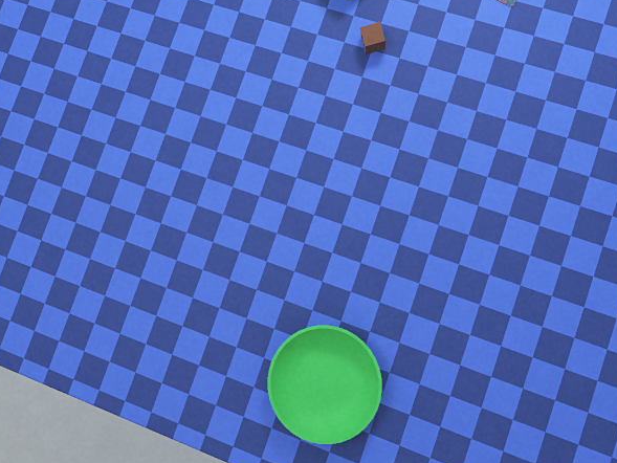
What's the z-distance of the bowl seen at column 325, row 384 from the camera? 54.0 centimeters
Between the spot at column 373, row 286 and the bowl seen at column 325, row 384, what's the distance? 10.6 centimeters
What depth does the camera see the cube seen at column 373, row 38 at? 53.6 centimeters
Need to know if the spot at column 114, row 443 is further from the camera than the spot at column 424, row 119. yep
